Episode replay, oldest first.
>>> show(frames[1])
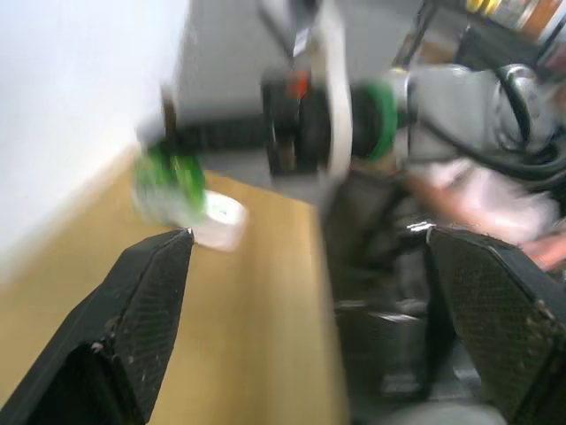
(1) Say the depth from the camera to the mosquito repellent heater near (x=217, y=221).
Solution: 39.9 centimeters
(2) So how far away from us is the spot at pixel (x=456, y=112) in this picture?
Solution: 20.6 centimeters
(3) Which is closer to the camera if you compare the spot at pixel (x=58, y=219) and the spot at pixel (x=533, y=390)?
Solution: The spot at pixel (x=533, y=390)
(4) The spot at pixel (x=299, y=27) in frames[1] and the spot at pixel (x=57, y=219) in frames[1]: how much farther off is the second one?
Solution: 18.6 centimeters
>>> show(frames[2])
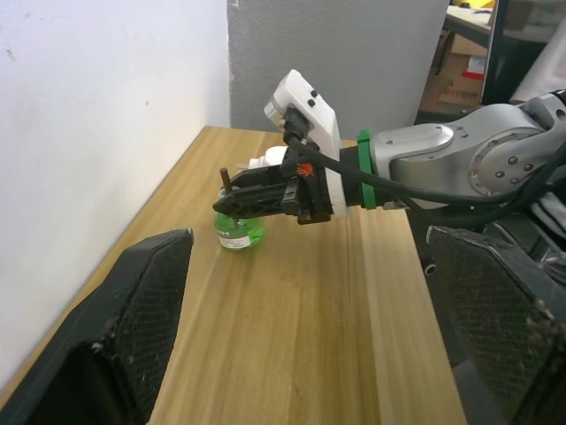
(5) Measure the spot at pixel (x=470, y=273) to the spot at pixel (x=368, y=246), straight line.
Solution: 27.3 centimeters
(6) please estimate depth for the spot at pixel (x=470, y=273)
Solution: 8.2 centimeters
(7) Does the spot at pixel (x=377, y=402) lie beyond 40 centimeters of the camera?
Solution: No
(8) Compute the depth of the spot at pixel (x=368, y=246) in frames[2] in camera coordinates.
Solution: 35.0 centimeters
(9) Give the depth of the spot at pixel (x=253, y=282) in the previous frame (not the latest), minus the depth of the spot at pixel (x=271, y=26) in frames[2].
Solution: -28.7 centimeters
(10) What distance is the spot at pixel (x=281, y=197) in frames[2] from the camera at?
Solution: 27.9 centimeters
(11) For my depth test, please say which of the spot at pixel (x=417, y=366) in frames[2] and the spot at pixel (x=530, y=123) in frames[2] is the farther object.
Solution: The spot at pixel (x=417, y=366) in frames[2]
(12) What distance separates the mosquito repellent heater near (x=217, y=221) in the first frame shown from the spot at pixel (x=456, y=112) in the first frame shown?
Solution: 27.1 centimeters
